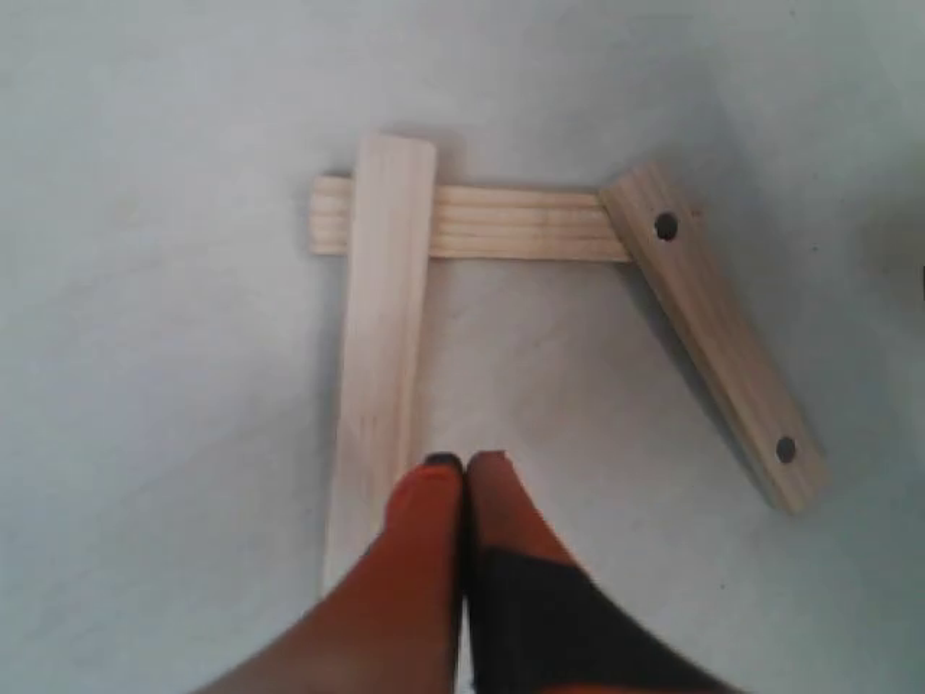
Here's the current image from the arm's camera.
Please, the length of the wooden stick near (662,237)? In meters, please. Format: JSON Answer: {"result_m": 0.107}
From where this photo was taken, how far away is the wooden stick near (662,237)? In meters, please. Format: JSON Answer: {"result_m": 0.192}
